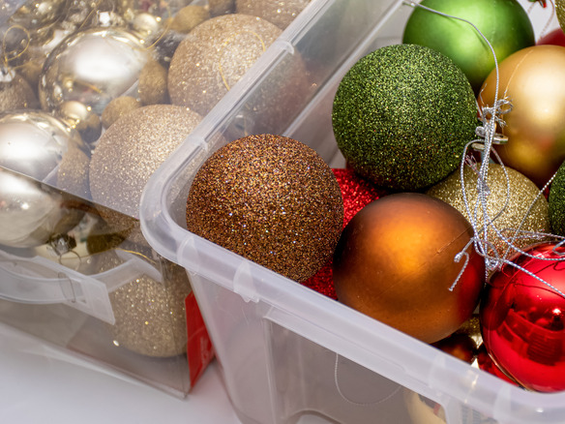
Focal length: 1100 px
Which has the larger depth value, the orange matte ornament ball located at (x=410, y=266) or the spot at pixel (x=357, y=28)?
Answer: the spot at pixel (x=357, y=28)
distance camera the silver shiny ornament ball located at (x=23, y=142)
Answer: 47.9 centimeters
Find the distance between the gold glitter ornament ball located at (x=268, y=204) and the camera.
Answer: 42.7 centimeters
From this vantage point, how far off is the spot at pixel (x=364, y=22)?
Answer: 56.9 centimeters
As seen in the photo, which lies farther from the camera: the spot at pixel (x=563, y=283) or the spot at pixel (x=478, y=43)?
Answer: the spot at pixel (x=478, y=43)
